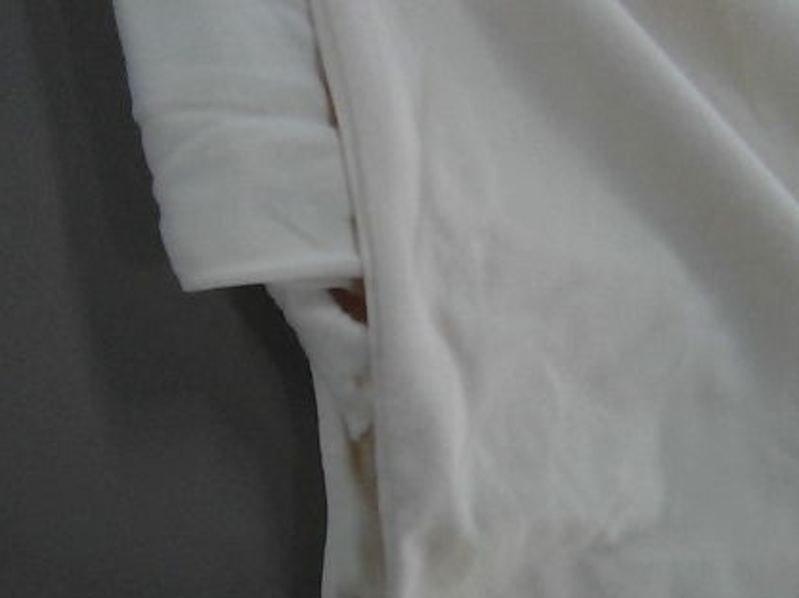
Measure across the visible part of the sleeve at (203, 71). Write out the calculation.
Physical span ≈ 3.8 cm
Endpoints: (132, 90), (311, 43)
Span in the image = sqrt((311 - 132)^2 + (90 - 43)^2) = 185 px
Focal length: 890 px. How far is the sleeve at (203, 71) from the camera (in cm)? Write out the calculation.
Distance from the camera = focal length * physical span / span in the image = 890 * 3.8 / 185 = 18.3 cm
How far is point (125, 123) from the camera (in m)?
0.179
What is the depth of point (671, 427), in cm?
19.8
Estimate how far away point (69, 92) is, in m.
0.177
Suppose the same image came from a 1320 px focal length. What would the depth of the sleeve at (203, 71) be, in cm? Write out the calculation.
Distance from the camera = focal length * physical span / span in the image = 1320 * 3.8 / 185 = 27.1 cm
